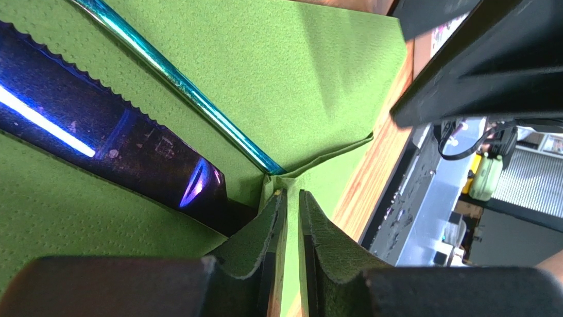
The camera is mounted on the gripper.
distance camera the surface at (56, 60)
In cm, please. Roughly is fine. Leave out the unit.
7
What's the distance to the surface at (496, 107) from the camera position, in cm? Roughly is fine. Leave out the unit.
14
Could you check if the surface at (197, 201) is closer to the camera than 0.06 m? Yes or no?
no
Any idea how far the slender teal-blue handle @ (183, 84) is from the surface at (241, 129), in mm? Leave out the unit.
32
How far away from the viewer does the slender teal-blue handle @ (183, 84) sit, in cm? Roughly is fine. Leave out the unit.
10
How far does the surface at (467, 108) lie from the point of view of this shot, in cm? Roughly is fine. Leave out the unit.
15
